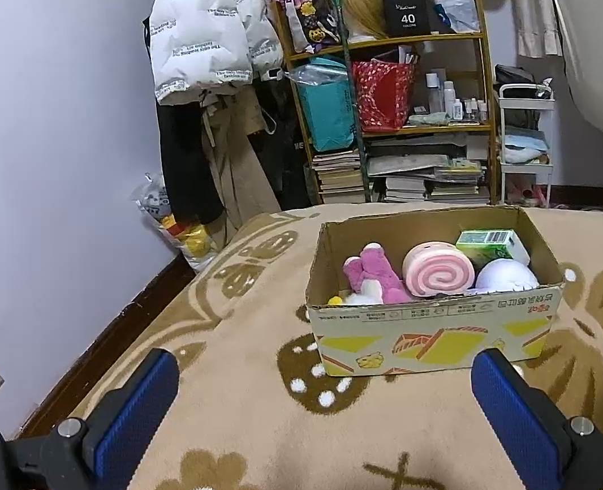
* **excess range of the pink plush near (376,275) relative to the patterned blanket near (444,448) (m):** 0.104
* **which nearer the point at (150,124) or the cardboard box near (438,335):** cardboard box near (438,335)
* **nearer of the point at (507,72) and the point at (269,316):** point at (269,316)
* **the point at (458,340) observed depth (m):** 0.298
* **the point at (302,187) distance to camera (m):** 1.377
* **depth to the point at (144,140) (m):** 1.253
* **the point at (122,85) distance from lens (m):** 1.127
